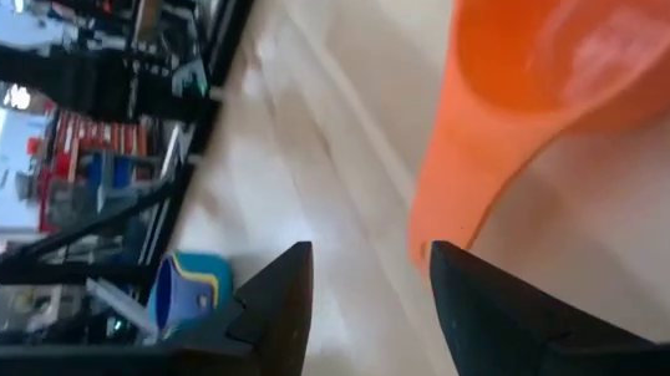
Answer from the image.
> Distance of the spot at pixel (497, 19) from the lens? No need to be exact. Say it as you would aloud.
fourteen centimetres
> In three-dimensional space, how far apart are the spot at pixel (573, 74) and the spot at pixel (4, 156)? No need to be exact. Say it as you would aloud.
four hundred sixty-three centimetres
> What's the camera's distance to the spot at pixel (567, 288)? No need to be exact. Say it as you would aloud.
thirteen centimetres
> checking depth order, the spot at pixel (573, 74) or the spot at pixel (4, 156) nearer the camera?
the spot at pixel (573, 74)
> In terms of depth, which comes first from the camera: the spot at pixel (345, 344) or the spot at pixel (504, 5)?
the spot at pixel (504, 5)
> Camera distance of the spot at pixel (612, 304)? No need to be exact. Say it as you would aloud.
twelve centimetres
